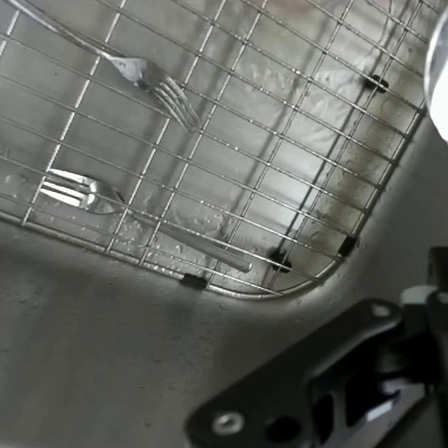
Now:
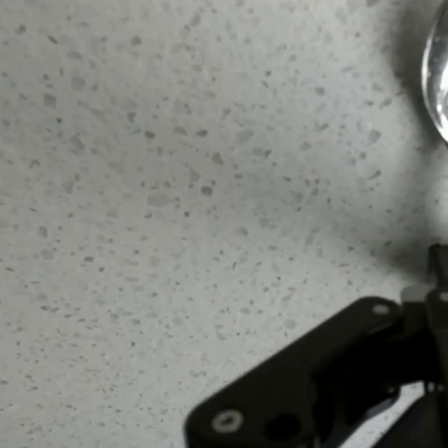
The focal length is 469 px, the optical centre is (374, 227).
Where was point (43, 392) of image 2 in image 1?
out of view
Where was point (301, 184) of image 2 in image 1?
out of view
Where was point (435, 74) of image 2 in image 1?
moved
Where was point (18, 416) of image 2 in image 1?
out of view
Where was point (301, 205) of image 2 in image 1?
out of view
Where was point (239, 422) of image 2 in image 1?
on the gripper
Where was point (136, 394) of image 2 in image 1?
out of view
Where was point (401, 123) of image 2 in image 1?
out of view
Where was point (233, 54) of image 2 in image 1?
out of view
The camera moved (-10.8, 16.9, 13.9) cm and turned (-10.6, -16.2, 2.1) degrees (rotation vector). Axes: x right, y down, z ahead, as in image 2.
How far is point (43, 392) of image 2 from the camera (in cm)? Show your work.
Same point in image 1: out of view, so can't triangulate
Depth by eye ≈ 19.4 cm
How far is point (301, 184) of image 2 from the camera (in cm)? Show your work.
Same point in image 1: out of view, so can't triangulate
Depth by eye ≈ 15.9 cm
